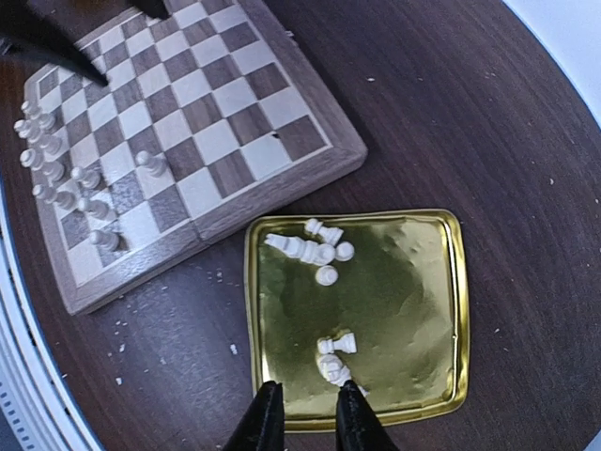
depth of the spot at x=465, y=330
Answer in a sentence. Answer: In camera coordinates, the spot at x=465, y=330 has a depth of 23.4 centimetres.
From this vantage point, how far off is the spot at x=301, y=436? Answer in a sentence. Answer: The range from the camera to the spot at x=301, y=436 is 22.7 centimetres.
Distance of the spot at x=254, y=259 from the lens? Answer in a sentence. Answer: In camera coordinates, the spot at x=254, y=259 has a depth of 24.7 centimetres.
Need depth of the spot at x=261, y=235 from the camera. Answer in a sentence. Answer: The z-distance from the camera to the spot at x=261, y=235 is 25.0 centimetres.
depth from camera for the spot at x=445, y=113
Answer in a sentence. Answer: In this image, the depth of the spot at x=445, y=113 is roughly 28.1 centimetres.
